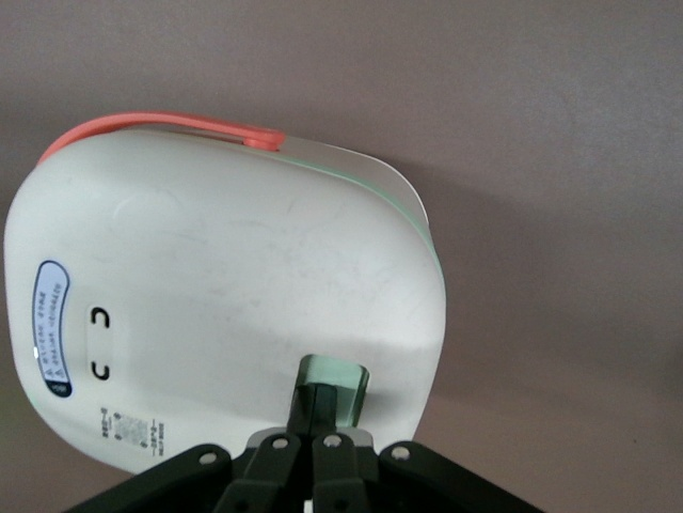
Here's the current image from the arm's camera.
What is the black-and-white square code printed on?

The rounded white appliance.

In this photo, does the small cream rounded rice cooker at (223, 310) lie less than 9.6 centimeters from the point the shot was taken from?

no

What's farther from the viewpoint: the surface at (25, 291) or the surface at (254, 124)?

surface at (254, 124)

Is the surface at (29, 276) farther from the camera than the surface at (635, 224), or is it the other way around?

surface at (635, 224)

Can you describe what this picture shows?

A black gripper reaches toward a rounded white appliance with a coral handle and green trim, set on a plain brownish-grey surface.

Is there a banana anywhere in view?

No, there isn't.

What depth would a depth sensor at the camera report for the surface at (311, 319)? Use centimetres. Round it. Leave out the unit.

14

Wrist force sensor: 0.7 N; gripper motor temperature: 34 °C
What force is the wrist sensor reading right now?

The wrist force sensor reads 0.7 N.

